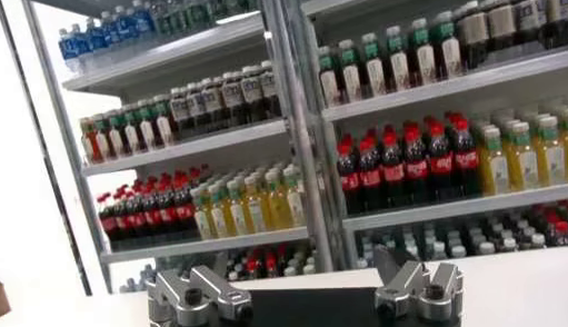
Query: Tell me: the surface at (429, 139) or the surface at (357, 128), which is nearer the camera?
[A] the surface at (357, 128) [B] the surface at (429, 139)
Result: [B] the surface at (429, 139)
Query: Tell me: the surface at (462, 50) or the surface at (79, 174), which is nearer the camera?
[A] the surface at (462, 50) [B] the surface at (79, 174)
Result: [A] the surface at (462, 50)
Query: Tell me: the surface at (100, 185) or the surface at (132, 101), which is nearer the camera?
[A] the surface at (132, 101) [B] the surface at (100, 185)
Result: [A] the surface at (132, 101)
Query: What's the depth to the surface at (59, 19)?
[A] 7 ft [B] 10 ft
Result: [A] 7 ft
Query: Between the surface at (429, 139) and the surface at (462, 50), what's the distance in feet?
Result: 1 ft
